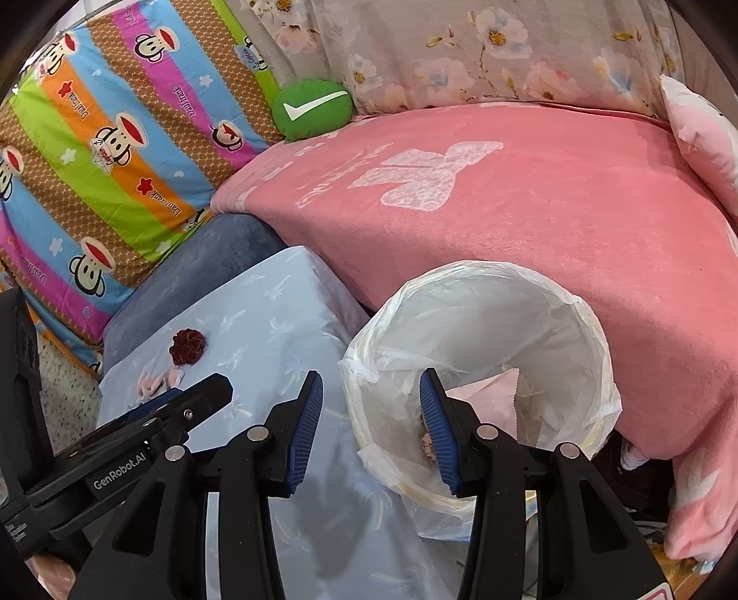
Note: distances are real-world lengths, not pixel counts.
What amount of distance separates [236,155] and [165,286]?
0.62m

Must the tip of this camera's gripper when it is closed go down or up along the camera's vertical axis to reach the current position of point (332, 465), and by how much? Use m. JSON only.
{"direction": "down", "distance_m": 0.099}

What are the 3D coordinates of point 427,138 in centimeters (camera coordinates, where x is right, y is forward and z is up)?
(12.8, 55.8, 39.1)

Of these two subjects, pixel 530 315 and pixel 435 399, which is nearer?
pixel 435 399

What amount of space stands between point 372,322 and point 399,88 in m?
0.99

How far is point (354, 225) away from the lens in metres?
0.43

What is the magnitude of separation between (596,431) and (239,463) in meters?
0.22

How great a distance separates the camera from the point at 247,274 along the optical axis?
0.51 metres

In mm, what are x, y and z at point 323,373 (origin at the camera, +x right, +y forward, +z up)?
(-51, 297, -67)

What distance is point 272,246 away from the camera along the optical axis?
2.693ft

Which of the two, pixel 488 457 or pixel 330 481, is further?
pixel 330 481

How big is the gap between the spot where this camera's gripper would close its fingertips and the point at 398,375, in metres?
0.20

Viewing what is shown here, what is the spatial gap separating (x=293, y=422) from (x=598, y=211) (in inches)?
14.91

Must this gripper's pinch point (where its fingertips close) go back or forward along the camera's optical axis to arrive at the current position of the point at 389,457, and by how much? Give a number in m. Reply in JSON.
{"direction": "forward", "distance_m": 0.079}

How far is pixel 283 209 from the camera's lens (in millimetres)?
580

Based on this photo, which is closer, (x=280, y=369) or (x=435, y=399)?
(x=435, y=399)

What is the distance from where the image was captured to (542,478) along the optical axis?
6.3cm

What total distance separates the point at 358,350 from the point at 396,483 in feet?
0.44

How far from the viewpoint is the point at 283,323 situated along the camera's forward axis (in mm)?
375

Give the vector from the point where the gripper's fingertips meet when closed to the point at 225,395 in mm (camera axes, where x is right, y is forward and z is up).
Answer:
(-82, 10, -10)

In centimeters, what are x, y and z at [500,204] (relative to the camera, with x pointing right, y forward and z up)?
(16.5, 32.0, 13.6)

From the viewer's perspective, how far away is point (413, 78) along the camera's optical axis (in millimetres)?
740

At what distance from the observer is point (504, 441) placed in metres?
0.07

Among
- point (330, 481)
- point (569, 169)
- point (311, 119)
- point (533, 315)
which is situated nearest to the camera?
point (330, 481)

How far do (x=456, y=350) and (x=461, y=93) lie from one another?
2.762ft

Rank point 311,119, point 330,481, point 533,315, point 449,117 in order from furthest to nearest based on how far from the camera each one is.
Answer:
point 311,119 → point 449,117 → point 533,315 → point 330,481

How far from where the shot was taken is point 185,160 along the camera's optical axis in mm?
794
